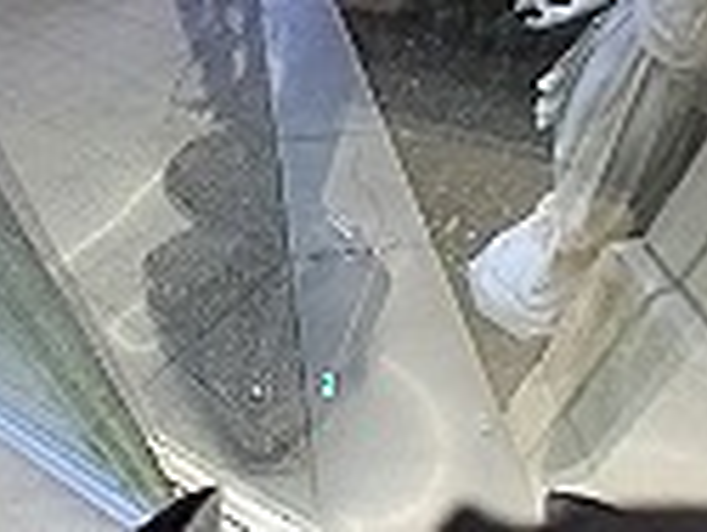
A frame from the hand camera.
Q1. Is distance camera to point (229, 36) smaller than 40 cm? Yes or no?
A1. Yes

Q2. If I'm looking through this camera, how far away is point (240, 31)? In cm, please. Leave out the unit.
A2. 31.8

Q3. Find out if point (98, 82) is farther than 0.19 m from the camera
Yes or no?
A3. Yes

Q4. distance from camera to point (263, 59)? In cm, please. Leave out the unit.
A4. 32.8

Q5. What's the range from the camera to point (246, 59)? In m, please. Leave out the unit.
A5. 0.331

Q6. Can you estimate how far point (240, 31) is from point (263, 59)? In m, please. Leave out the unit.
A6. 0.021

